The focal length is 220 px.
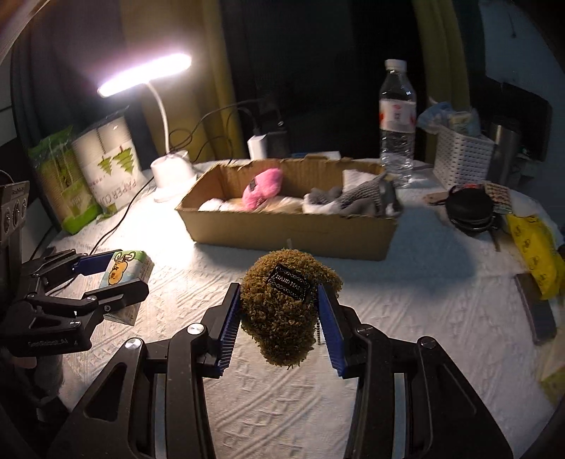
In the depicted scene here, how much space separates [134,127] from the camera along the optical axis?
19.93 inches

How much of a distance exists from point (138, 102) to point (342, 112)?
2.359ft

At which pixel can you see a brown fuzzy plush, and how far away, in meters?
(283,311), 0.111 meters

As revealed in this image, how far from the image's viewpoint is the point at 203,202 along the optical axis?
0.315 metres

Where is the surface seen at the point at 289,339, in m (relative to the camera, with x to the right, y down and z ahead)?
(0.006, 0.058, 0.107)

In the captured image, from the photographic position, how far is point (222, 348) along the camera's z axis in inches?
2.88

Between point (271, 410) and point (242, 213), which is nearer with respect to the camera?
point (271, 410)

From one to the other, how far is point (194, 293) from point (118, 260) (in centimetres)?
9.9

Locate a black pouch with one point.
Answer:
(470, 208)

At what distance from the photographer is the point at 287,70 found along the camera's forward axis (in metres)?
0.637

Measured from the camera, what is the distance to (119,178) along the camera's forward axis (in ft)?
1.262

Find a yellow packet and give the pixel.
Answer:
(533, 246)

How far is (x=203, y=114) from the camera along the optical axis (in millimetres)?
559

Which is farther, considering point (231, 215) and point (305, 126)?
point (305, 126)

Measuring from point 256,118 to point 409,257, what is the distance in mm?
363

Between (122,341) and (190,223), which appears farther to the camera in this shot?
(190,223)

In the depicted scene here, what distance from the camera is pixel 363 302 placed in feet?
0.638

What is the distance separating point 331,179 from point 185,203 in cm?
20.9

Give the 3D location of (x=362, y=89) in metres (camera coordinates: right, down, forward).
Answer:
(0.320, -0.549, 0.666)

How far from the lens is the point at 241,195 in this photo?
36.4cm
